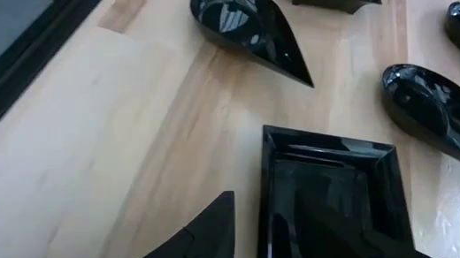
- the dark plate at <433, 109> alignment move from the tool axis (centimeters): right: 9 and up: 3
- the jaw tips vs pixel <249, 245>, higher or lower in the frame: higher
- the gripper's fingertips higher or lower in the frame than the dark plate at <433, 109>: lower
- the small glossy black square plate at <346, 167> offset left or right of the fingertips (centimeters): right: 4
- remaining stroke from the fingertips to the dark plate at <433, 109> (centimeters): 5
